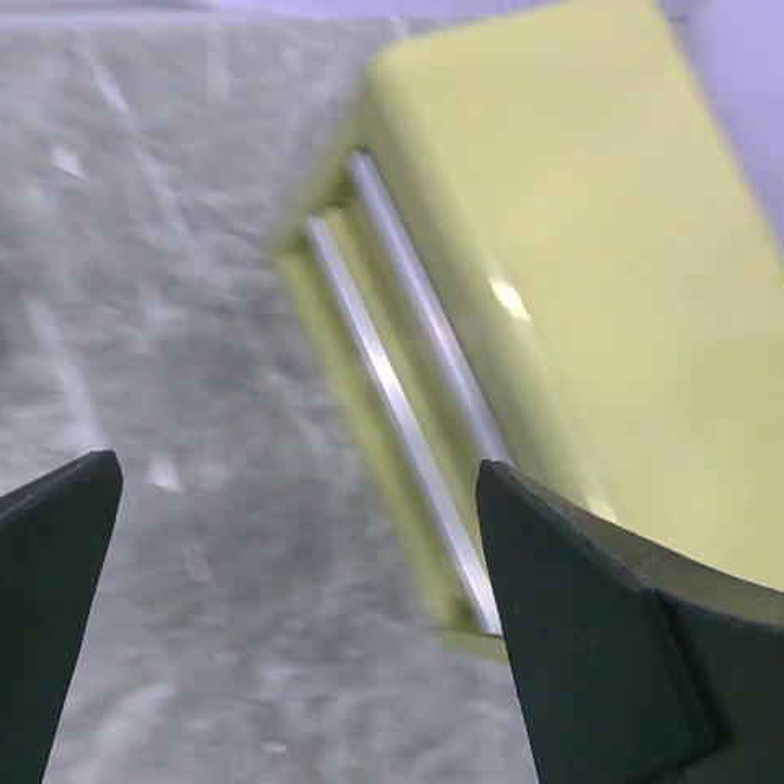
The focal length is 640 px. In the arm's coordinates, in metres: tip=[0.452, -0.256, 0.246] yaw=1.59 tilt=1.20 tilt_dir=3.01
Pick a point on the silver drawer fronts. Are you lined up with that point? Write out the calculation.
Silver drawer fronts: at (392, 386)
Where the gripper would land if it went straight down: (169, 537)
Gap right in the picture: about 0.096 m
Gap up in the picture: about 0.074 m
Picture right, in the arm's axes = (cos(yaw), sin(yaw)) = (cos(1.59), sin(1.59)) = (-0.019, 1.000)
Picture up, in the arm's axes = (-sin(yaw), cos(yaw)) = (-1.000, -0.019)
Move = gap right * picture right + gap up * picture up = 0.096 * (-0.019, 1.000) + 0.074 * (-1.000, -0.019) = (-0.076, 0.095) m
Target = tip + move = (0.452, -0.256) + (-0.076, 0.095) = (0.376, -0.161) m
Distance to move = sqrt((-0.076)^2 + 0.095^2) = 0.122 m
Lined up (within 0.02 m)? 0.122 >= 0.02, so no
